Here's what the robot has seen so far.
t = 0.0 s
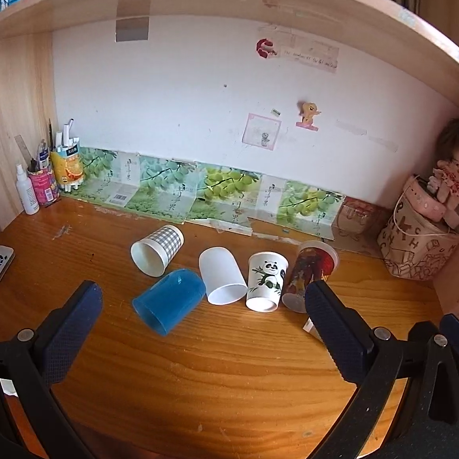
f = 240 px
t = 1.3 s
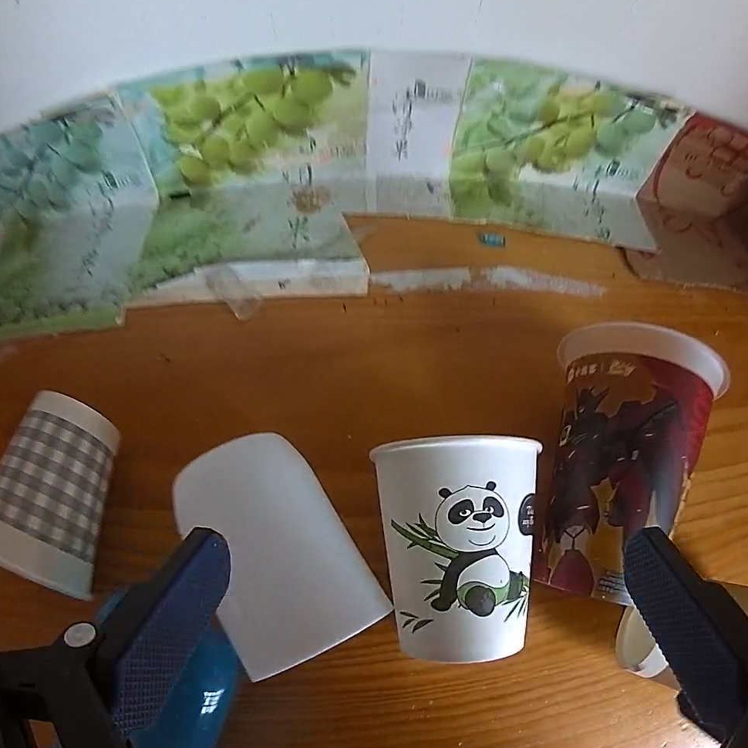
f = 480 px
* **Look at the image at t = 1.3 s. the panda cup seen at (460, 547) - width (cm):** 5.6
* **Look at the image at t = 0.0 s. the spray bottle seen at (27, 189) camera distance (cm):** 47.9
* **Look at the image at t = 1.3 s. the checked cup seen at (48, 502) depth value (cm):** 15.1
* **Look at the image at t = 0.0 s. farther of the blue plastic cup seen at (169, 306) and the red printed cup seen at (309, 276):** red printed cup
